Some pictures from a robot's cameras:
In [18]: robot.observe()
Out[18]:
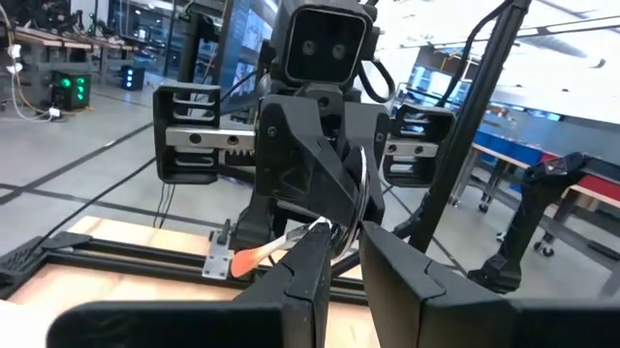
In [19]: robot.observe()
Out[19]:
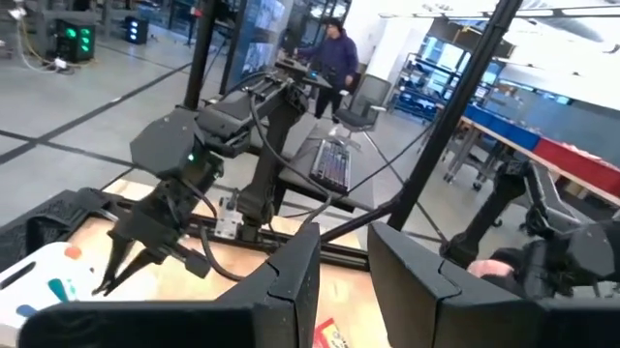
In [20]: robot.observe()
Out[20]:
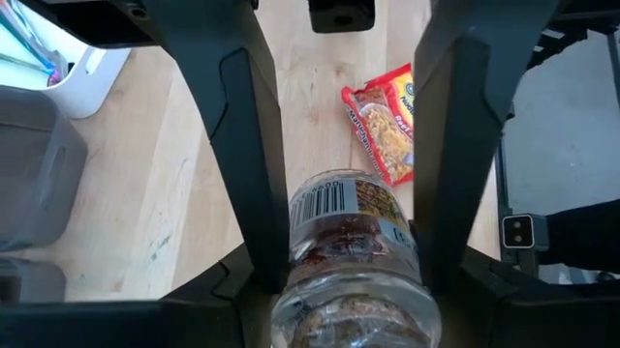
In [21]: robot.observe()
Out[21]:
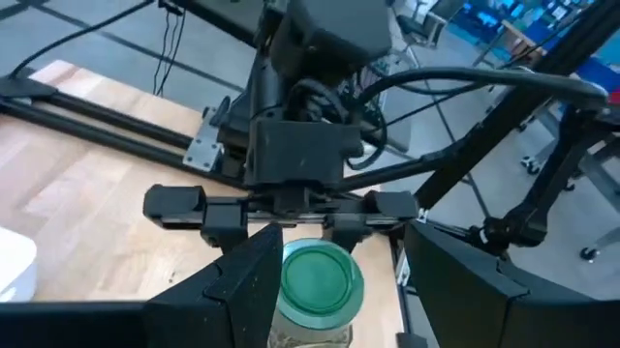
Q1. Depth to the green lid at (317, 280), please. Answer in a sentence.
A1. The green lid at (317, 280) has a depth from the camera of 13.5 centimetres.

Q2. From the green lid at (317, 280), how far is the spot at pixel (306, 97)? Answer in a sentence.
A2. distance from the green lid at (317, 280) to the spot at pixel (306, 97) is roughly 11.6 centimetres

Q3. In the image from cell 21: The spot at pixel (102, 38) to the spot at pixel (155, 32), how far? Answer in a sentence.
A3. The distance from the spot at pixel (102, 38) to the spot at pixel (155, 32) is 40.8 centimetres.

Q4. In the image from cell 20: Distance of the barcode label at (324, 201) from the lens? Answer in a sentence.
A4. The range from the camera to the barcode label at (324, 201) is 9.3 centimetres.

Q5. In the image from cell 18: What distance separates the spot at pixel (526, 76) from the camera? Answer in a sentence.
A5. The spot at pixel (526, 76) has a depth from the camera of 451.4 centimetres.

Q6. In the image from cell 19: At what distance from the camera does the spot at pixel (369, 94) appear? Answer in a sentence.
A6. The spot at pixel (369, 94) is at a depth of 413.4 centimetres.

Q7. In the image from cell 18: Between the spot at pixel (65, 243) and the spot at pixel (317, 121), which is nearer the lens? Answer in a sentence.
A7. Comparing how far the spot at pixel (317, 121) and the spot at pixel (65, 243) are from the camera, the nearer is the spot at pixel (317, 121).

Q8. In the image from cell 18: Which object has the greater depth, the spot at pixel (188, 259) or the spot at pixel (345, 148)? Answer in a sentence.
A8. Of the spot at pixel (188, 259) and the spot at pixel (345, 148), the one farther from the camera is the spot at pixel (188, 259).

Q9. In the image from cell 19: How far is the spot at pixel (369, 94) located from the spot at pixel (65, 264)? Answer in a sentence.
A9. The real-world distance between the spot at pixel (369, 94) and the spot at pixel (65, 264) is approximately 398.8 centimetres.

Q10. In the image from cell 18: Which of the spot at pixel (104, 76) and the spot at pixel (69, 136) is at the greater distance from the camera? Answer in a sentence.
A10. Comparing the spot at pixel (69, 136) and the spot at pixel (104, 76), the more distant object is the spot at pixel (104, 76).

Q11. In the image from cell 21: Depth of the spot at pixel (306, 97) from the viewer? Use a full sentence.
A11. The distance from the camera to the spot at pixel (306, 97) comes out to 20.1 centimetres.

